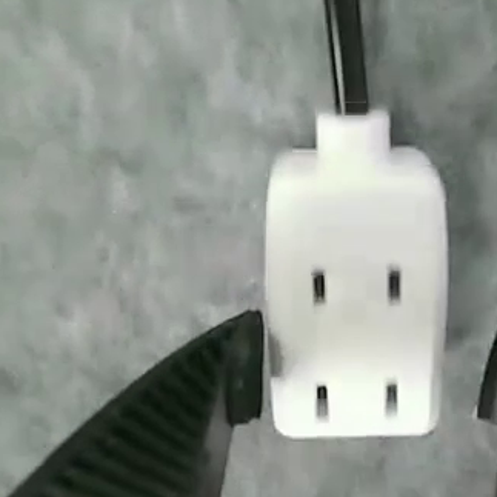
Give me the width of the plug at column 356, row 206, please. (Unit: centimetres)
2.9 cm

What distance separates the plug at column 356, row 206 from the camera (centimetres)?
10.6 cm

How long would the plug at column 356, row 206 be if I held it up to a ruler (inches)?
2.1 in

